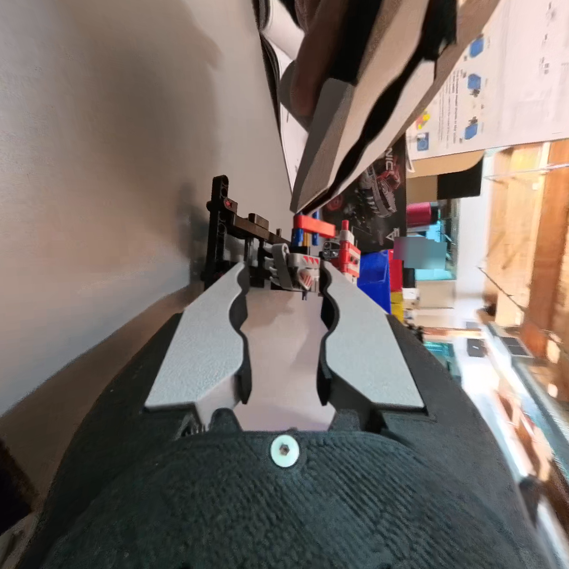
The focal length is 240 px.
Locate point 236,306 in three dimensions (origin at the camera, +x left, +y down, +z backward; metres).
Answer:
(0.020, 0.009, -0.099)

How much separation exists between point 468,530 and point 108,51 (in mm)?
207

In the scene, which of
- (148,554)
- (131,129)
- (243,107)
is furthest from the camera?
(243,107)

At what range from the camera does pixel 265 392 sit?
9.32 inches

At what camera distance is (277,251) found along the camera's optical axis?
143 millimetres

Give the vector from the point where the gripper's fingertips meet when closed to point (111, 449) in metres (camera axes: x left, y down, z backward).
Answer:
(0.038, 0.051, 0.100)

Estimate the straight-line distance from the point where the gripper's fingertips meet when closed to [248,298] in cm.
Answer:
7.7

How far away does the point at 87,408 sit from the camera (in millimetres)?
104

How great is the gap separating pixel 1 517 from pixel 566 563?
21.754ft

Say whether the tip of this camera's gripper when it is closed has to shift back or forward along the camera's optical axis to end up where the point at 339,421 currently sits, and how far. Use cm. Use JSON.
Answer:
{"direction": "back", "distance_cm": 9.5}

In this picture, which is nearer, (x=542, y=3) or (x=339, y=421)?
(x=339, y=421)

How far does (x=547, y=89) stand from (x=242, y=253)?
2.302 ft

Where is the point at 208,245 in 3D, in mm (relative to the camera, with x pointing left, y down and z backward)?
(49, -25, -156)

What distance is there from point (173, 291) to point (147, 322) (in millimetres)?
24

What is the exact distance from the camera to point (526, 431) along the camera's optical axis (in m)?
4.78

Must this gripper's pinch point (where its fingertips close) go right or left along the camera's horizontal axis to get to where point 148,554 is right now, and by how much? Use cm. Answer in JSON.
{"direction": "left", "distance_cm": 2.1}

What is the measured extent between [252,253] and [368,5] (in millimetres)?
144

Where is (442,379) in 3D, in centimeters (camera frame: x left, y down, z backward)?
(-4.6, 2.7, -6.9)

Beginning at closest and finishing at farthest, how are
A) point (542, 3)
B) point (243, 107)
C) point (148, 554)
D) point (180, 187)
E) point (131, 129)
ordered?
point (148, 554)
point (131, 129)
point (180, 187)
point (243, 107)
point (542, 3)

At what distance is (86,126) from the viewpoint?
10.6cm

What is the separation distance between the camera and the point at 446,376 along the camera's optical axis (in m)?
0.07

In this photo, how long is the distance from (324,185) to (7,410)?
161mm

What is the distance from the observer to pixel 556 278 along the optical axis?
433.8 centimetres

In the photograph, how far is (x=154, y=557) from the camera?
0.122ft

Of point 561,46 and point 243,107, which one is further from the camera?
point 561,46

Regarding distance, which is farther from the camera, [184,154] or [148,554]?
[184,154]

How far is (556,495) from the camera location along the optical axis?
3.99 m
